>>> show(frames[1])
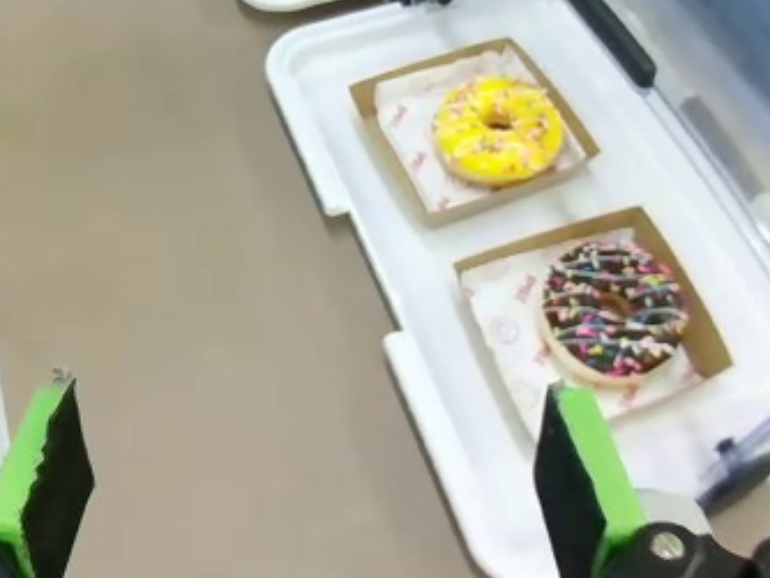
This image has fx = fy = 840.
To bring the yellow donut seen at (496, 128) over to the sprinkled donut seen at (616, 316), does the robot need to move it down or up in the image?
down

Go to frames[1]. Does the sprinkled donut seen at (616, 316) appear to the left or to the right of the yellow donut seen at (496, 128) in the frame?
right

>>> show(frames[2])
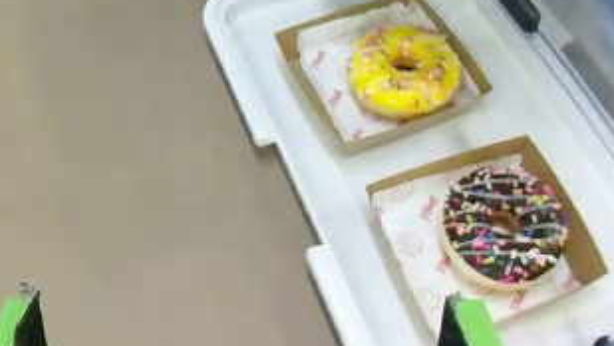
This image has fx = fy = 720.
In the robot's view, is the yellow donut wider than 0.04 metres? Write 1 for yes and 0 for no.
1

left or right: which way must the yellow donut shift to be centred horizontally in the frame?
left

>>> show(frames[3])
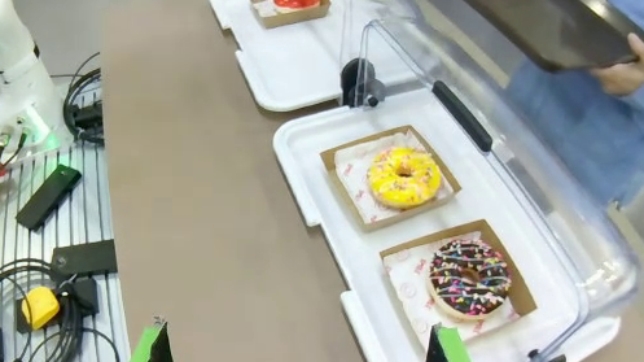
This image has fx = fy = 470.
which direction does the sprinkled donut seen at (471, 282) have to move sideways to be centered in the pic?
left

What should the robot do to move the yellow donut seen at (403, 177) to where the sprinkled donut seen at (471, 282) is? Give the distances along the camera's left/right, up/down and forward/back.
0.049 metres right; 0.120 metres down; 0.111 metres back

